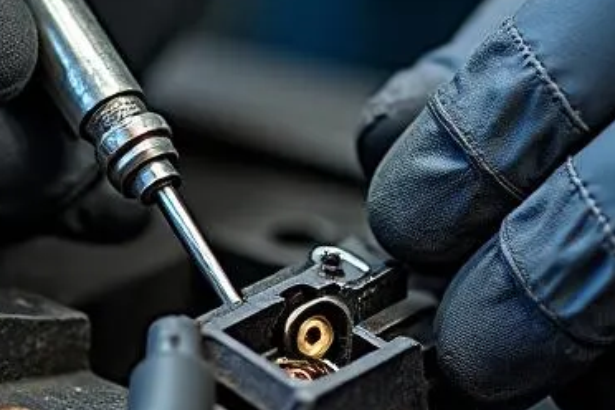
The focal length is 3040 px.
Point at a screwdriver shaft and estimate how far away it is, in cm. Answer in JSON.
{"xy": [195, 243], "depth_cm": 48.2}
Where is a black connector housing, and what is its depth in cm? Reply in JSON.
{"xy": [351, 377], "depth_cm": 43.8}
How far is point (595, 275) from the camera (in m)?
0.452
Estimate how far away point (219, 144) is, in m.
0.620
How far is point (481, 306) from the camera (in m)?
0.460
